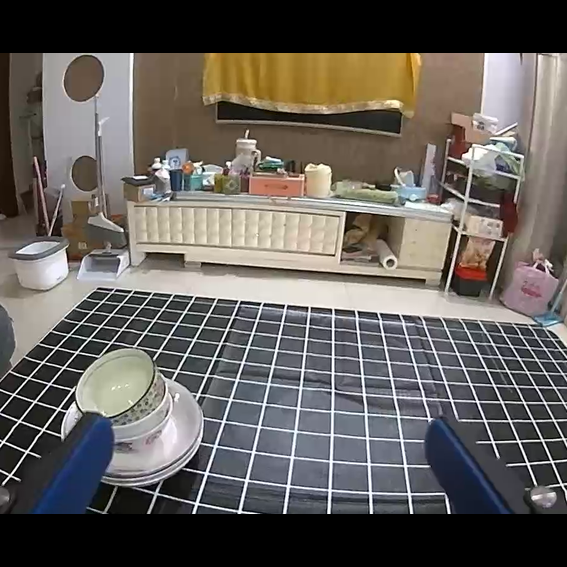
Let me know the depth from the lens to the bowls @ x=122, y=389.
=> About 0.39 metres.
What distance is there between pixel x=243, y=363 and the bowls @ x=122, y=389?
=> About 0.26 metres.
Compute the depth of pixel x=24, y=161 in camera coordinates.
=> About 2.91 metres.
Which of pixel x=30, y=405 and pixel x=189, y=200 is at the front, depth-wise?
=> Pixel x=30, y=405.
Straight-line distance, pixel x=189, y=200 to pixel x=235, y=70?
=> About 0.78 metres.
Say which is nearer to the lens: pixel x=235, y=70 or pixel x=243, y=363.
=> Pixel x=243, y=363.
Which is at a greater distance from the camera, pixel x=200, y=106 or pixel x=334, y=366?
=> Pixel x=200, y=106.
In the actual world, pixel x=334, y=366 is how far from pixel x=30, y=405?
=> About 0.51 metres.
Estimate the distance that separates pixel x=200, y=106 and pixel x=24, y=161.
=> About 2.27 metres.
